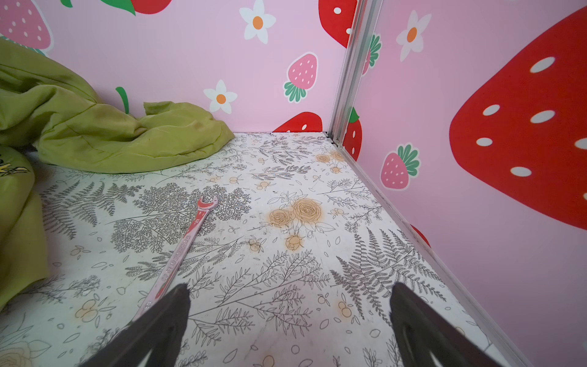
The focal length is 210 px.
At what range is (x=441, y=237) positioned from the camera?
11.50 inches

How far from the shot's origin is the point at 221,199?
0.28 meters

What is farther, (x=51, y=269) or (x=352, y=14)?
(x=352, y=14)

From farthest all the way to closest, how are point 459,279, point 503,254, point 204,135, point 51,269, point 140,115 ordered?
1. point 140,115
2. point 204,135
3. point 459,279
4. point 503,254
5. point 51,269

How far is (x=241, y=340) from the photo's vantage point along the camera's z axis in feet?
0.54

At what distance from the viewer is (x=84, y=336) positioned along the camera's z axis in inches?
6.12

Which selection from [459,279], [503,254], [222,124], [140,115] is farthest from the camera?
[140,115]

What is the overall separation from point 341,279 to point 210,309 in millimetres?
129

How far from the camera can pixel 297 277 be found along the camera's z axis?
0.21 metres

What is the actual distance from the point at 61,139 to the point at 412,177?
497 millimetres

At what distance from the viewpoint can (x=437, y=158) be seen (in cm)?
29.2

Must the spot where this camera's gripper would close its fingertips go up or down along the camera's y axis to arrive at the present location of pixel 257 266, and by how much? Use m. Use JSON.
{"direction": "down", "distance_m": 0.035}

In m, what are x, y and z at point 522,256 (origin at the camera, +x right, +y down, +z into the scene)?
(0.240, 0.074, 0.211)

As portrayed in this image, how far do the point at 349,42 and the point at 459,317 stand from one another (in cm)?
45.4

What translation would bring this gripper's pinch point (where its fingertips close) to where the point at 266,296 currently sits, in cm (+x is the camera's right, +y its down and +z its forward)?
(-2.1, 5.3, 9.9)

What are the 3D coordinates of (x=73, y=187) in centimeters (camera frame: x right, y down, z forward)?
(-28.1, 1.0, 26.7)

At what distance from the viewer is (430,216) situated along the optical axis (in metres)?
0.31

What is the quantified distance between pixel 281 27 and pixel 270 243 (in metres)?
0.37

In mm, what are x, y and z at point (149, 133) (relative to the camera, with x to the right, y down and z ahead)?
(-215, -66, 314)

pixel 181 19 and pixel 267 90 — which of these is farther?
pixel 267 90

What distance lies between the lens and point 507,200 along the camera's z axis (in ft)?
0.72

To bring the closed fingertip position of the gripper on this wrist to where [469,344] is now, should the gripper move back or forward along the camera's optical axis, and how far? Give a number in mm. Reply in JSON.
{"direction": "back", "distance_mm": 34}

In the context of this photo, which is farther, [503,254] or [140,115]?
[140,115]

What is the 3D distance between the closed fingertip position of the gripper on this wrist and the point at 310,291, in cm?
12.2

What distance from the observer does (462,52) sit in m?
0.25

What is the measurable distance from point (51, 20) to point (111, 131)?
7.56 inches

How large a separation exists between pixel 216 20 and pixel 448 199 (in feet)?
1.48
